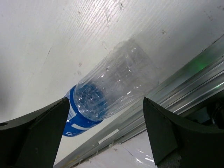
Gripper aimed at the bottle at pixel column 112, row 87, within 2 cm? (Y/N)
N
What's the forward offset of the bottle at pixel column 112, row 87 from the fingertips along the tool axis? A rough figure will do.
5 cm
